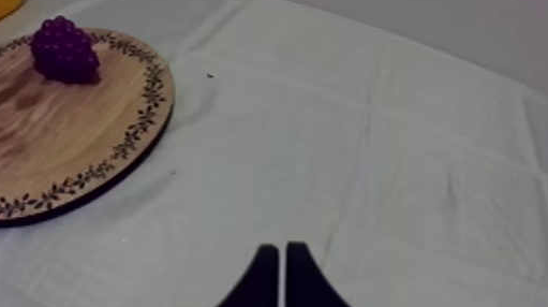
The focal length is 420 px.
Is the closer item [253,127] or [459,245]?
[459,245]

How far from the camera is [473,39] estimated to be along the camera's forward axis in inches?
22.19

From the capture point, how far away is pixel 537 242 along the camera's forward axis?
34.4cm

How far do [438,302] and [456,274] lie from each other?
0.035m

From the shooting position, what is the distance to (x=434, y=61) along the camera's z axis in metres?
0.554

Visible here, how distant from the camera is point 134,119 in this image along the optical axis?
0.354 m

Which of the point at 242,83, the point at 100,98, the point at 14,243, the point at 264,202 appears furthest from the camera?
the point at 242,83

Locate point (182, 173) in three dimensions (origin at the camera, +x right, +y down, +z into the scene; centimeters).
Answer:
(-7.4, 1.6, 33.3)

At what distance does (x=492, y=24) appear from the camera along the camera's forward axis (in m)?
0.541

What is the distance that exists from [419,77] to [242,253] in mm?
350

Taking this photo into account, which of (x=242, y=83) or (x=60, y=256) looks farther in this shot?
(x=242, y=83)

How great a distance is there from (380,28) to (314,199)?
360 millimetres

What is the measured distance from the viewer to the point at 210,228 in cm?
30.1

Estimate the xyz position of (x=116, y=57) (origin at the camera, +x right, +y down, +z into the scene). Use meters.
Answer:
(-0.171, -0.104, 0.421)

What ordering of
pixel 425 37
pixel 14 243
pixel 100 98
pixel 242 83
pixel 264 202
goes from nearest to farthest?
pixel 14 243 → pixel 264 202 → pixel 100 98 → pixel 242 83 → pixel 425 37

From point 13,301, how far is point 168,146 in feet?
0.597

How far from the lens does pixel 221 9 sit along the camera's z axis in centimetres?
55.1

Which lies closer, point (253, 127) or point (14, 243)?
point (14, 243)

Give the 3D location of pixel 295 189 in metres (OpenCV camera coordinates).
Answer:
(0.018, 0.030, 0.343)

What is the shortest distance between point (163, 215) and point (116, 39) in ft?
0.816

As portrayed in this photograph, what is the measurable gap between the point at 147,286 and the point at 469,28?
1.812 feet

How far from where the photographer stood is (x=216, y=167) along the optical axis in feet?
1.126

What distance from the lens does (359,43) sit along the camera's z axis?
0.546 metres
